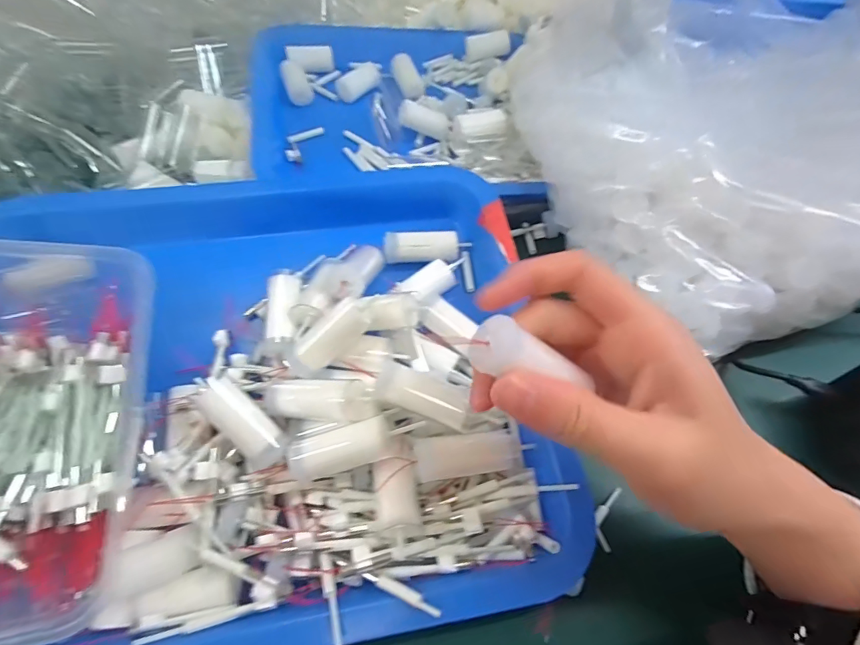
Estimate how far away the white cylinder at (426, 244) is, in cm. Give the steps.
Endpoints: (383, 248), (459, 245)
True size ≈ 5.2 cm
Apparent size = √((459 - 383)² + (248 - 245)²) = 76 px
Focal length ≈ 450 px
Distance from the camera = focal length × true size / apparent size = 450 × 5.2 / 76 = 30.8 cm
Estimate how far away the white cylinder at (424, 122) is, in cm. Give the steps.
Endpoints: (398, 109), (449, 130)
True size ≈ 4.7 cm
Apparent size = √((449 - 398)² + (130 - 109)²) = 55 px
Distance from the camera = focal length × true size / apparent size = 450 × 4.7 / 55 = 38.5 cm
